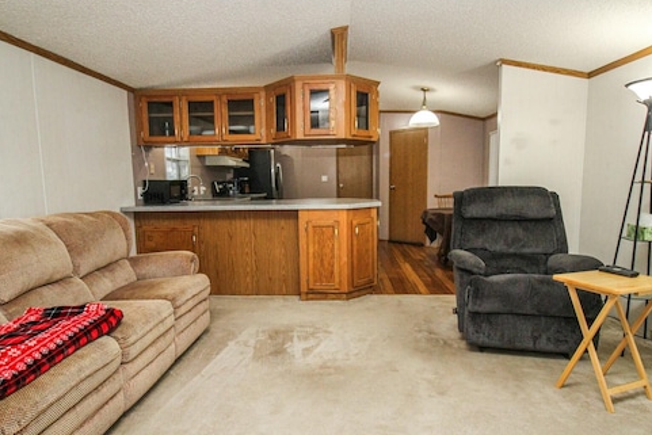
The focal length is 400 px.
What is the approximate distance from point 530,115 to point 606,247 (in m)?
1.24

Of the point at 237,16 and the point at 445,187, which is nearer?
the point at 237,16

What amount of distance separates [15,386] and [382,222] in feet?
20.1

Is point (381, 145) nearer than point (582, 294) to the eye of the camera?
No

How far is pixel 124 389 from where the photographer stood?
1.83 metres

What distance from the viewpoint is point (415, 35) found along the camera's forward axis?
3182mm

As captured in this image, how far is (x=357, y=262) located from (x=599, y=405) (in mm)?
2117

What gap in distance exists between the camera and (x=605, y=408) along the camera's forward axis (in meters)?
1.90

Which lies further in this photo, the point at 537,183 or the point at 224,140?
the point at 224,140

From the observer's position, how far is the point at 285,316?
10.7ft

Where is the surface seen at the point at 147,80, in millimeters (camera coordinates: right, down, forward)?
(-1737, -1325, 3868)

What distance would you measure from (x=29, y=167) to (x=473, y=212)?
3172mm

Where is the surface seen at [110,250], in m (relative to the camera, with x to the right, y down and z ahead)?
(-1.51, 0.23, 2.76)

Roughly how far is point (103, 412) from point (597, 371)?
2.30 metres

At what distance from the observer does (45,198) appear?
113 inches

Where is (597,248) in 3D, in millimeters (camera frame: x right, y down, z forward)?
(2220, 258, 3266)

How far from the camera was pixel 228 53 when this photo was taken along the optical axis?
3428 millimetres

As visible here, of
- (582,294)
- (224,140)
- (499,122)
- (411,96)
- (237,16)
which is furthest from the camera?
(411,96)

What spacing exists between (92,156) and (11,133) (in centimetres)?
86

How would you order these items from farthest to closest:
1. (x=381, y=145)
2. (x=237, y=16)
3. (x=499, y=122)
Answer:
(x=381, y=145) → (x=499, y=122) → (x=237, y=16)

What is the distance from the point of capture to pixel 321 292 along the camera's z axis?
12.0ft

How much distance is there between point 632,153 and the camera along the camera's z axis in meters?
2.88

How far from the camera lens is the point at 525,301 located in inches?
92.0
